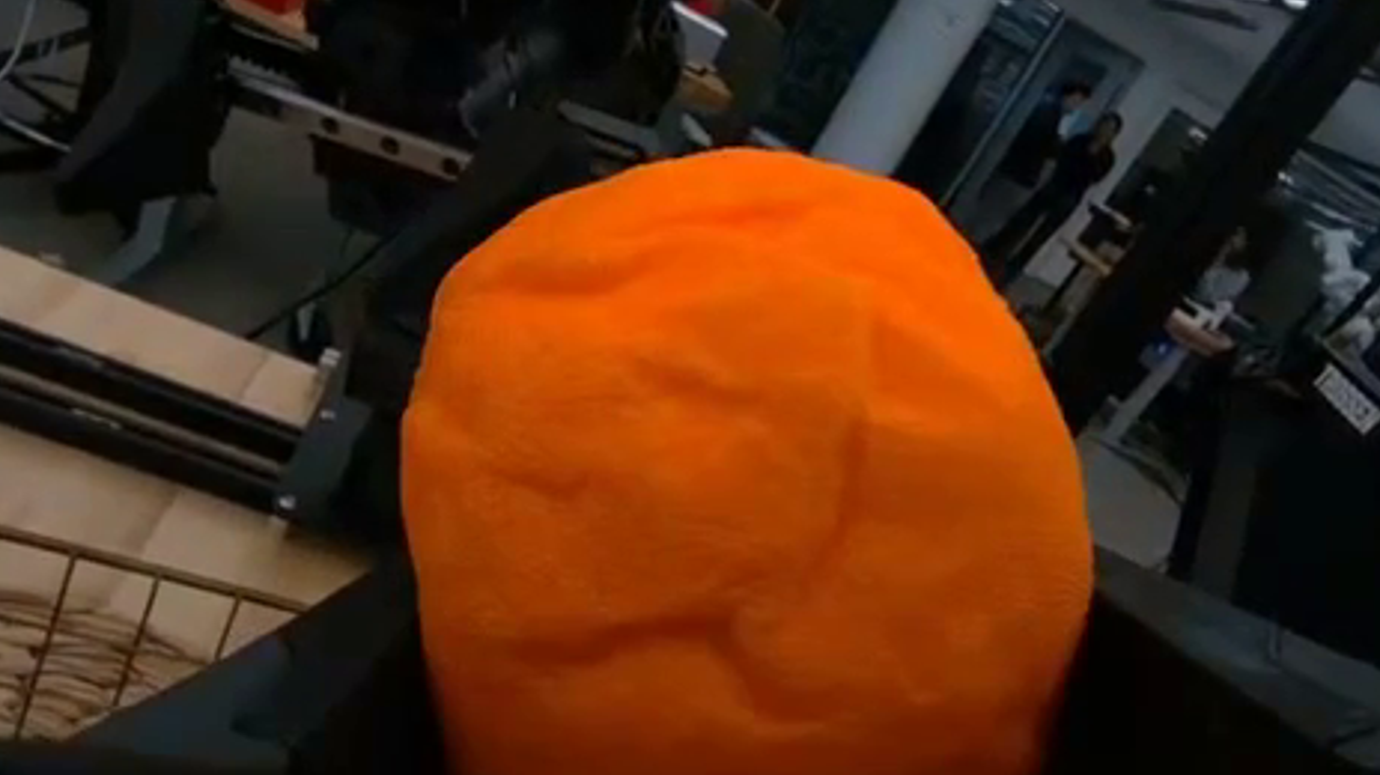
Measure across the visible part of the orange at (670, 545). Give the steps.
Physical size ~ 5.6 cm
Endpoints: (422, 591), (1078, 471)
Apparent size = sqrt((1078 - 422)**2 + (591 - 471)**2) = 667 px
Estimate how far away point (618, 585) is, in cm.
7.3
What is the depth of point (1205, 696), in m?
0.07
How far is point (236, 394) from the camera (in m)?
0.68
